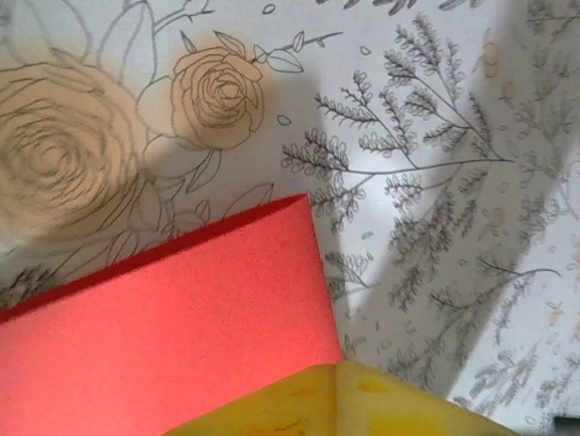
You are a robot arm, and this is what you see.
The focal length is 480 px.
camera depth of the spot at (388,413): 7.1 cm
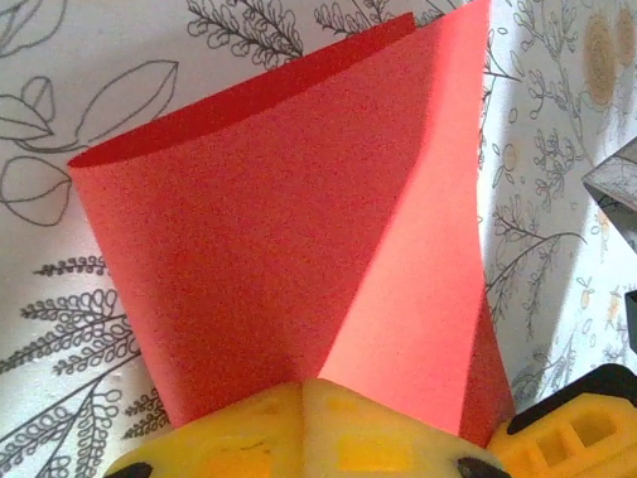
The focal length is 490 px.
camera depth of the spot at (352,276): 10.2 cm
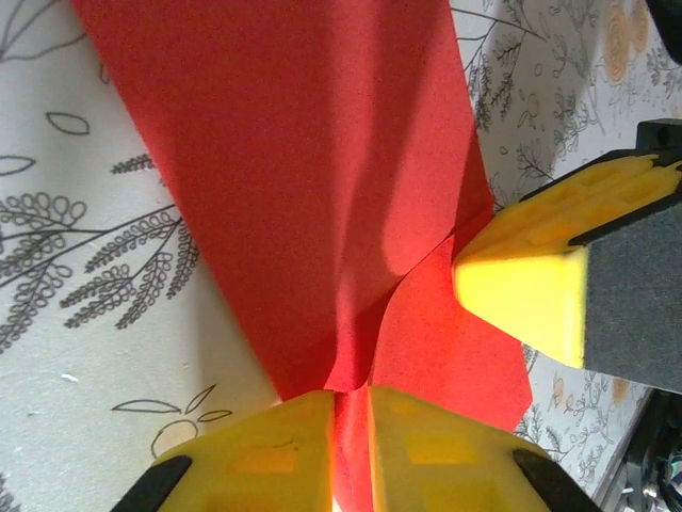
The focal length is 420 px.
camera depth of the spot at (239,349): 8.6 cm
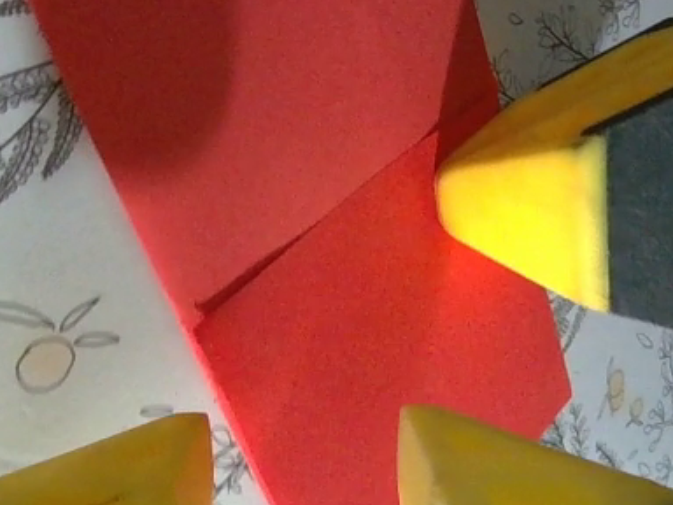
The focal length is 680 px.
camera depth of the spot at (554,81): 16.1 cm
